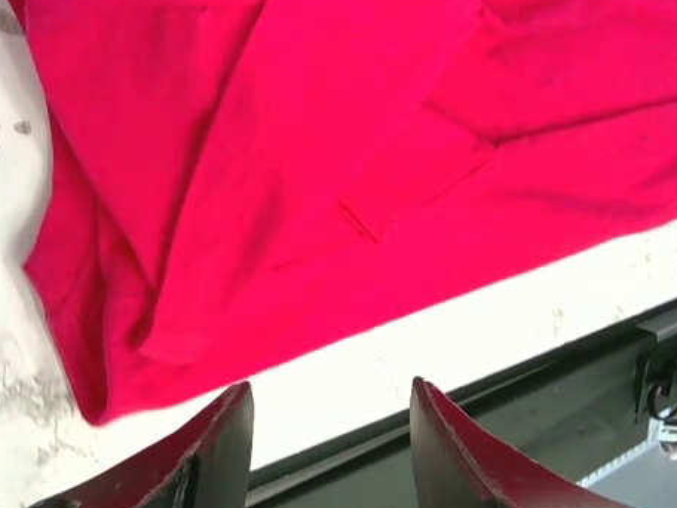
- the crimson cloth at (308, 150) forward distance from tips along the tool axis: 5.7 inches
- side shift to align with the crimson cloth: 0.4 inches left
